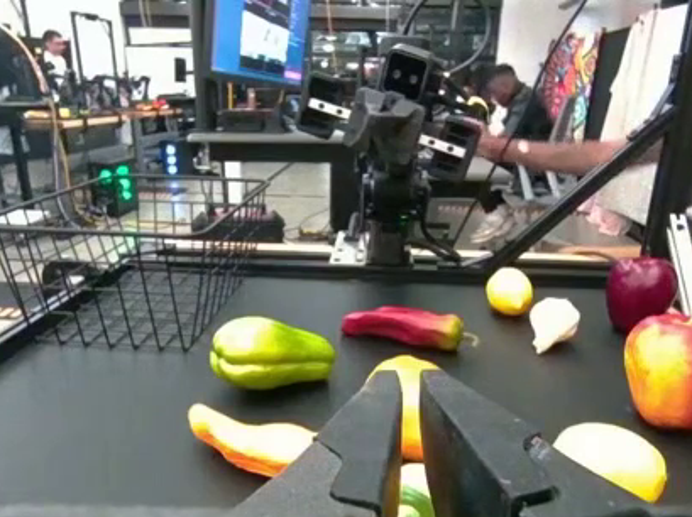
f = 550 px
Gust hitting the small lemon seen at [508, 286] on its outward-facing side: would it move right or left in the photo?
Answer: left
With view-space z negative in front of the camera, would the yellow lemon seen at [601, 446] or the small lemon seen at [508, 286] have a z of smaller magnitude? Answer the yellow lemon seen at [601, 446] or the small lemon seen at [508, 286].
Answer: the yellow lemon
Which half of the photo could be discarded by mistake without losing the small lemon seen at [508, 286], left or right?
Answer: left
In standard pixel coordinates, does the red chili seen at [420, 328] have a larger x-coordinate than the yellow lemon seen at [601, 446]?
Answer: no
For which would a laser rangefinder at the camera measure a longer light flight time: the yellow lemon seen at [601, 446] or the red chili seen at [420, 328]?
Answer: the red chili
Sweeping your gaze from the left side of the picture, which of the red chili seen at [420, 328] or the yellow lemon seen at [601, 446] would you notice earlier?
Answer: the red chili
